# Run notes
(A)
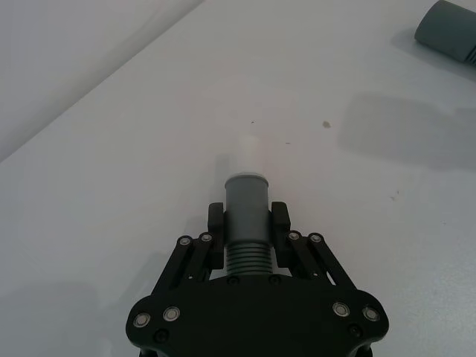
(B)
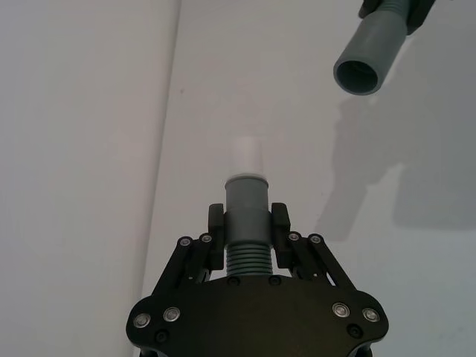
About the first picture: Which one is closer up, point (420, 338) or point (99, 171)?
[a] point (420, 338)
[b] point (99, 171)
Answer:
a
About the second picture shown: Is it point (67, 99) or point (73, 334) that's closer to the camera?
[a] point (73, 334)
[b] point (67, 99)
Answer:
a
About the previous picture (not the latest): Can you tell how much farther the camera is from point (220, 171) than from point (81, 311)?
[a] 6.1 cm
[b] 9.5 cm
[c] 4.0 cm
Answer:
c
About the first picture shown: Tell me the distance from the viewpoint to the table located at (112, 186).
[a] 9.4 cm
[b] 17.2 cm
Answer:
b
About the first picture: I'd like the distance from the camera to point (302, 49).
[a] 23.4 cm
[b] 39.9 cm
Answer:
a
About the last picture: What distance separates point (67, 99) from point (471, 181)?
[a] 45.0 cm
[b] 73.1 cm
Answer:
a
